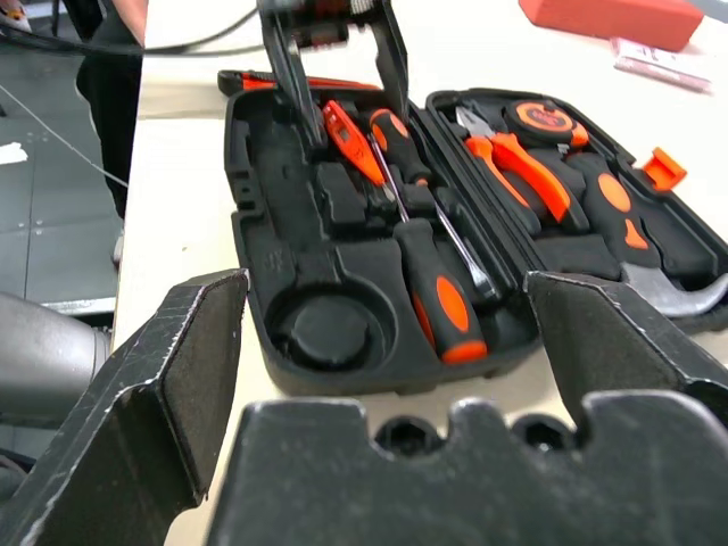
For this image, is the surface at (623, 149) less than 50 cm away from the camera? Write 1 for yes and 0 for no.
1
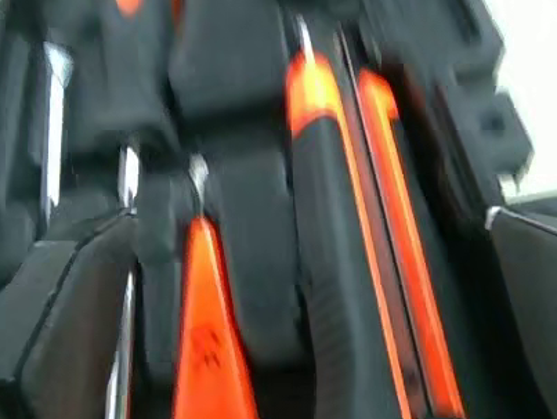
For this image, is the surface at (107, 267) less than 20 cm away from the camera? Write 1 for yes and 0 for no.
1
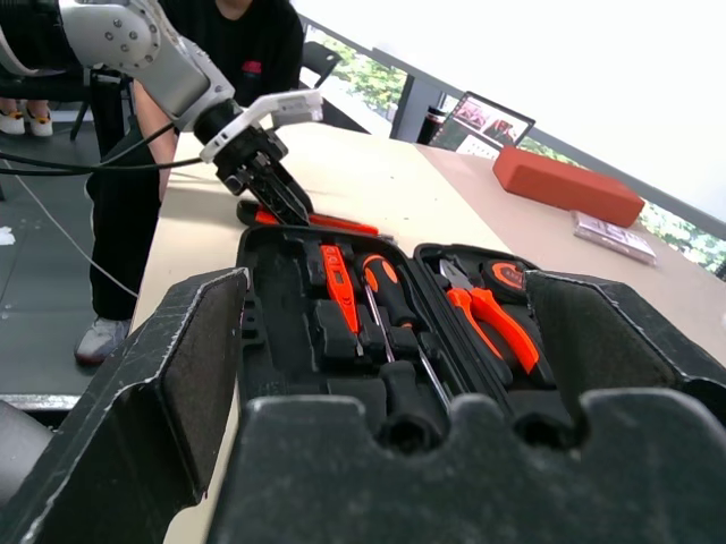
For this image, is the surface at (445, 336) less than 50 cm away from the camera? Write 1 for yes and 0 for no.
1
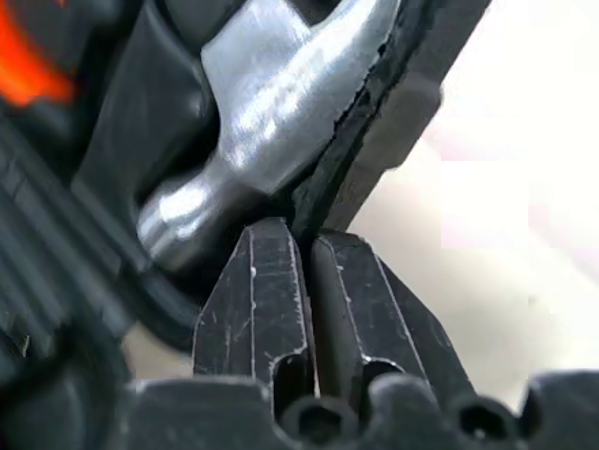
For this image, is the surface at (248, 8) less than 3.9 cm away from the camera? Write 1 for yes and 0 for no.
0
